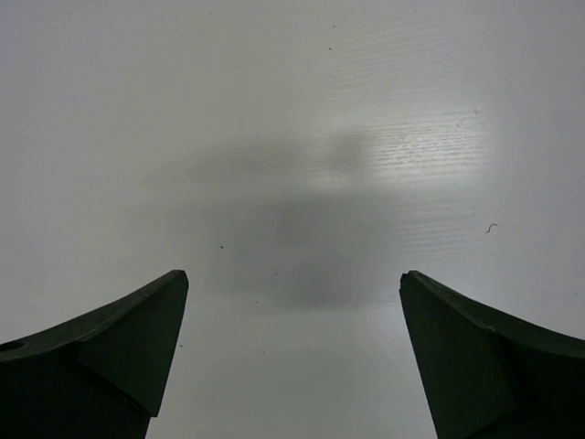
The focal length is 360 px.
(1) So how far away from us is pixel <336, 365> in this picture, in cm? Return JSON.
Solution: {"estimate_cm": 31.1}
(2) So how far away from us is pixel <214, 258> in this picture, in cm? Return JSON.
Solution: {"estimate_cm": 30.9}
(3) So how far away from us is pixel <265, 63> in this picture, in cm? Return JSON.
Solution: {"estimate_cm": 27.5}
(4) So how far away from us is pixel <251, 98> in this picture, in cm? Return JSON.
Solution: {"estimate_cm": 28.1}
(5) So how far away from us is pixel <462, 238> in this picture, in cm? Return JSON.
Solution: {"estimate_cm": 27.8}
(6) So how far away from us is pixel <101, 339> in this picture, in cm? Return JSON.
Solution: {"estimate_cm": 8.3}
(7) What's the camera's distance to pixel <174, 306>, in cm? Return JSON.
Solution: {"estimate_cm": 13.2}
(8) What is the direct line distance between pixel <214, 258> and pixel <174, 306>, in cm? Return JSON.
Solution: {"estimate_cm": 17.9}
